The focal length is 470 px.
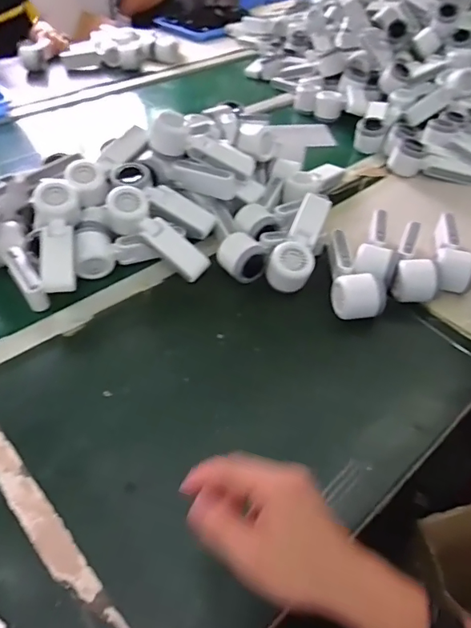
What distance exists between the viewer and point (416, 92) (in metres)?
1.084

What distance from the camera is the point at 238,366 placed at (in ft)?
1.902

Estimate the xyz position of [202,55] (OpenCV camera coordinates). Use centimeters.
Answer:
(-9.8, -76.4, 138.8)

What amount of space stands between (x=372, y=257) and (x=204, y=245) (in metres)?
0.253

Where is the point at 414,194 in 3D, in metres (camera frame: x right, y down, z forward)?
(0.321, -0.214, 0.841)

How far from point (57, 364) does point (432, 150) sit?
76.9 centimetres

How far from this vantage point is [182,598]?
387mm

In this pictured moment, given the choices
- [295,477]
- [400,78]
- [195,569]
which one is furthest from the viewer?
[400,78]

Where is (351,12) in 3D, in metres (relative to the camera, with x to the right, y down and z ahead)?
(0.314, -0.819, 1.281)

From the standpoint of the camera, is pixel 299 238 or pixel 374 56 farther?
pixel 374 56

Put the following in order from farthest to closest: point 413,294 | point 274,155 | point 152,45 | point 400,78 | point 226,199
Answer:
1. point 152,45
2. point 400,78
3. point 274,155
4. point 226,199
5. point 413,294

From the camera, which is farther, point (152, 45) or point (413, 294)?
point (152, 45)

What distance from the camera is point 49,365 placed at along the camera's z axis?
555mm

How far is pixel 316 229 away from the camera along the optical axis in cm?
67.5

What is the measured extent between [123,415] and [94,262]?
0.242 meters

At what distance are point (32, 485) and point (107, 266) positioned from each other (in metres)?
0.319

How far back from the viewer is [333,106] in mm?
1066

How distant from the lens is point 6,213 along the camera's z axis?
0.714 metres

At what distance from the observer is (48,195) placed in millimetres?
630

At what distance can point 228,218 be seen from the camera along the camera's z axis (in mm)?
725

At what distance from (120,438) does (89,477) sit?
0.165ft

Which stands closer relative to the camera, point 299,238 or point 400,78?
point 299,238

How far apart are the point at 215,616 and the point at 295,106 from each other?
1066 mm
